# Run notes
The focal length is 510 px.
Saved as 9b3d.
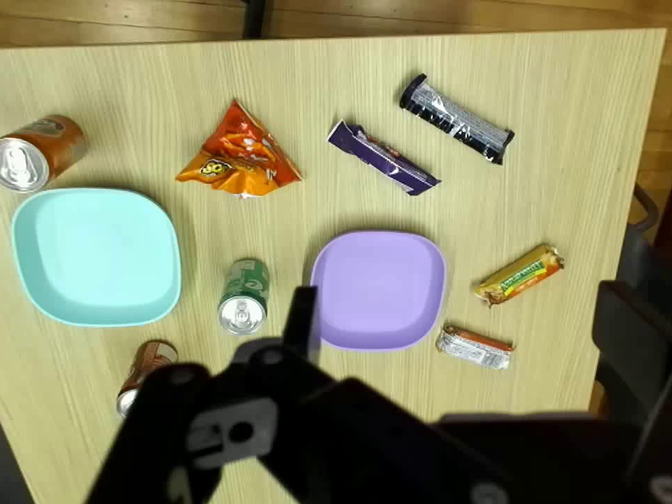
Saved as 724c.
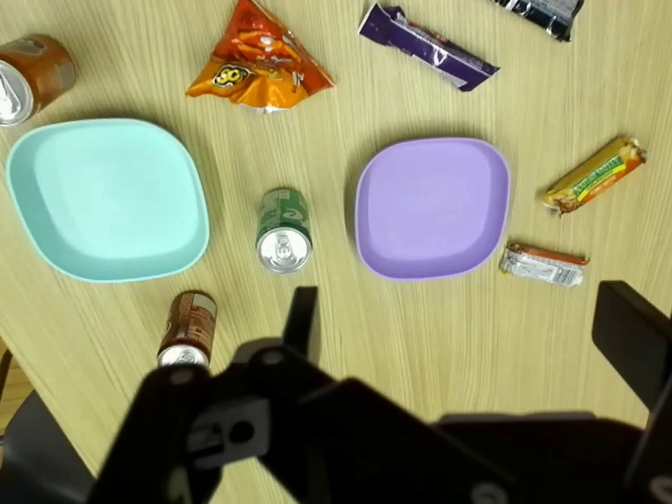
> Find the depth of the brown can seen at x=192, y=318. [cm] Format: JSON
{"estimate_cm": 59.6}
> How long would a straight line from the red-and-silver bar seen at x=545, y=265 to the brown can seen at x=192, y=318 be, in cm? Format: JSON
{"estimate_cm": 44.6}
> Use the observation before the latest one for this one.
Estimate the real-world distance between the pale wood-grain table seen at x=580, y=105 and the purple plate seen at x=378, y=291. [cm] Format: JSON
{"estimate_cm": 35.6}
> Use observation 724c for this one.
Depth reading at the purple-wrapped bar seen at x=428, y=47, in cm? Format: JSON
{"estimate_cm": 50.8}
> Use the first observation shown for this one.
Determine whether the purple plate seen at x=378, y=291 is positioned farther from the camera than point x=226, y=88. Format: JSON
{"estimate": true}
